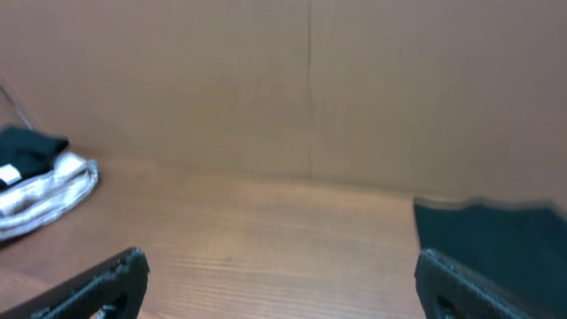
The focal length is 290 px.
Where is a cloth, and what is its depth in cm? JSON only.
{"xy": [46, 195], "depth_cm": 62.5}
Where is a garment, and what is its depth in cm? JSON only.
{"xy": [30, 150], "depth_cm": 63.8}
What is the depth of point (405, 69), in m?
0.50
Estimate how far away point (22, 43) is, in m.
0.67
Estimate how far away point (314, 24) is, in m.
0.49
